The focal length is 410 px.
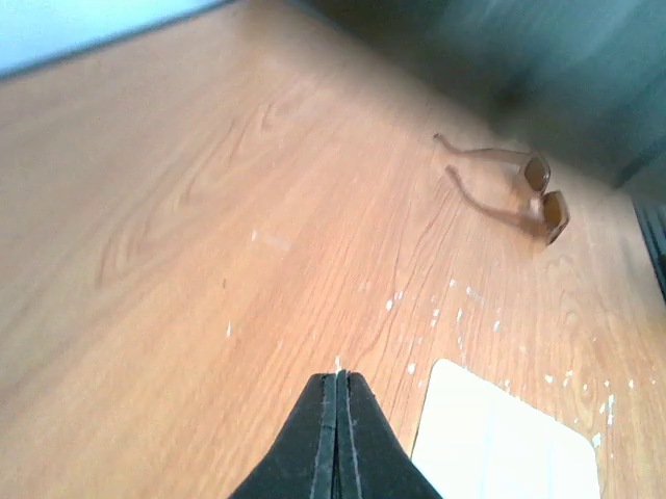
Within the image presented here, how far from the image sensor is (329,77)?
1.854ft

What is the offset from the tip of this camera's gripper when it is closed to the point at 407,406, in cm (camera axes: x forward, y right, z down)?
(18.5, 5.2, 7.3)

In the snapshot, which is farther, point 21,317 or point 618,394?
point 618,394

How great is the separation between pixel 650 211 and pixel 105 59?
79.8cm

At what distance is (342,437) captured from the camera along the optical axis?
7.2cm

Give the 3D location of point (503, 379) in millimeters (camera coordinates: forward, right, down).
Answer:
(324, 139, 103)

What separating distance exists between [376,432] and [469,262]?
36.5 centimetres

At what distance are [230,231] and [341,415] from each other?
0.873ft

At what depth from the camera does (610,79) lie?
0.628 m

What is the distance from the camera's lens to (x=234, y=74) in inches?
19.12

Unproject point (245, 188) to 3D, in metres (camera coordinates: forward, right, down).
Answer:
(0.365, -0.076, -0.056)

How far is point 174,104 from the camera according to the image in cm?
40.8

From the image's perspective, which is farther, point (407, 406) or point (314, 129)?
point (314, 129)

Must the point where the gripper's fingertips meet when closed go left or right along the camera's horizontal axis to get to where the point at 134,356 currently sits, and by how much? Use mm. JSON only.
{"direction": "left", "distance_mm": 117}

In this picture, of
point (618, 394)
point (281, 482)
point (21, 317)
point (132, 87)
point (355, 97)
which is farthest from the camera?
point (355, 97)

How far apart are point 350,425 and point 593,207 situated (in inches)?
25.77

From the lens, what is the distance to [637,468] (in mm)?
313

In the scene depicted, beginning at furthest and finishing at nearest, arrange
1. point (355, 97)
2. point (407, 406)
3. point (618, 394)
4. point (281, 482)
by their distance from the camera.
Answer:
point (355, 97), point (618, 394), point (407, 406), point (281, 482)

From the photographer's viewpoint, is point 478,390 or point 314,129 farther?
point 314,129

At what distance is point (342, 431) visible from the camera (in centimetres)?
7.4

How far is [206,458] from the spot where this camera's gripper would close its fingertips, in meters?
0.161

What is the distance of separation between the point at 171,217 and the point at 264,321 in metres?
0.113

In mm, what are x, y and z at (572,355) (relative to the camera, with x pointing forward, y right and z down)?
(372, 224, 96)

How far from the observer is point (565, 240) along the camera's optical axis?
1.641 ft

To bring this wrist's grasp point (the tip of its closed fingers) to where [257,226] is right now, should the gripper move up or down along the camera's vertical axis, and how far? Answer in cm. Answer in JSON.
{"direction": "up", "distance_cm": 5.6}

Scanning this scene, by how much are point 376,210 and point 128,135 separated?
23.8 cm

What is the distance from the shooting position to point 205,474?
0.214m
